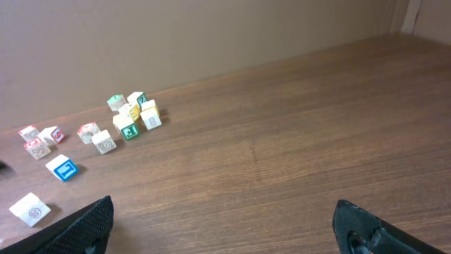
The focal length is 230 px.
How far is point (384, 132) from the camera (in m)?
0.327
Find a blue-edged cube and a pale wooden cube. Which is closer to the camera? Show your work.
Blue-edged cube: at (61, 166), depth ≈ 38.2 cm
Pale wooden cube: at (30, 209), depth ≈ 31.8 cm
Depths: 31.8 < 38.2
Closer: pale wooden cube
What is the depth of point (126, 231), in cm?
28.6
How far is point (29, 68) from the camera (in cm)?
54.4
